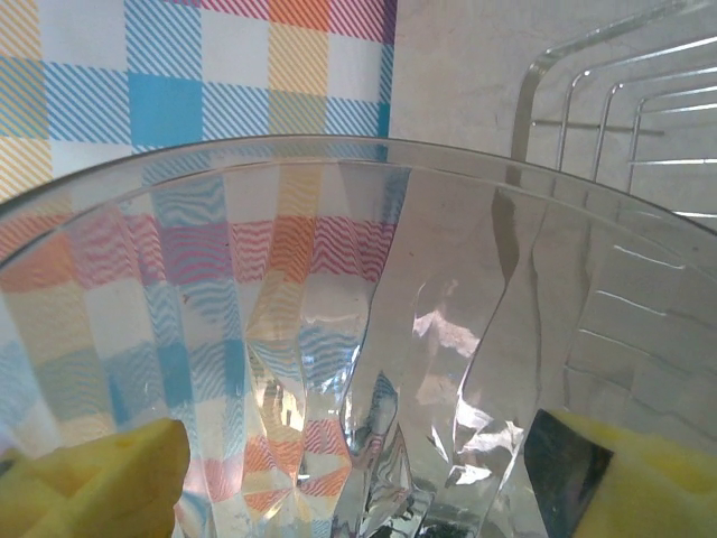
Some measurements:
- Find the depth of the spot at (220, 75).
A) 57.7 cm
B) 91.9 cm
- A)
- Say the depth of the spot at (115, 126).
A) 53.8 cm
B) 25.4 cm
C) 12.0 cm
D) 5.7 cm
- A)
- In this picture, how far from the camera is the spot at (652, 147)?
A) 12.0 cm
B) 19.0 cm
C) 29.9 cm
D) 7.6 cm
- C)
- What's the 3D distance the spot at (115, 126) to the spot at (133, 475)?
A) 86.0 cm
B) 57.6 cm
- B)
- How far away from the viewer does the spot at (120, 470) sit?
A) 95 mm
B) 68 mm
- B)
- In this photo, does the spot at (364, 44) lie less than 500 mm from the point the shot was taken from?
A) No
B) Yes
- A)
